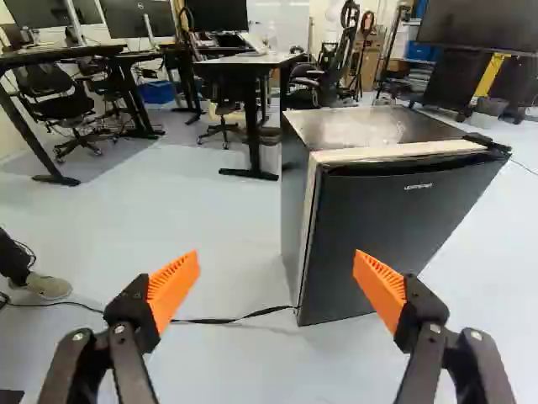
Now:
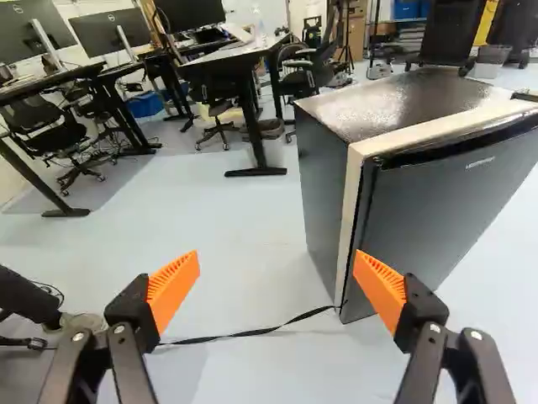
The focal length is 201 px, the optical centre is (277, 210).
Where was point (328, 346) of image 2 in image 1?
[281, 345]
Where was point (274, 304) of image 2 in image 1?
[239, 298]
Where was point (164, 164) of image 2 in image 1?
[163, 151]
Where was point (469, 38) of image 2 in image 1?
[470, 88]
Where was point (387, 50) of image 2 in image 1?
[395, 86]
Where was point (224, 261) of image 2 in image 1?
[200, 251]
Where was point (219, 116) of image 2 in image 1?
[225, 116]
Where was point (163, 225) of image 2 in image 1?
[149, 207]
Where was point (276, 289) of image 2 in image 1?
[243, 285]
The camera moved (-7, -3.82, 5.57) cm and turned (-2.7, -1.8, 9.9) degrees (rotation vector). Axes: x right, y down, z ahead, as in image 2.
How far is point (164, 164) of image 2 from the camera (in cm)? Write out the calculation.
Same point in image 1: (163, 151)
Lens distortion: small
Corrected for the turn = (163, 151) rotated by (2.7, 1.8, -9.9) degrees = (161, 162)
Disparity in x = 161 − 164 = -3 px, too small to triangulate
Depth by eye ≈ 227.4 cm
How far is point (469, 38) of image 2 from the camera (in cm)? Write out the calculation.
Same point in image 1: (470, 88)
Lens distortion: too large to triangulate
Depth by eye ≈ 259.7 cm
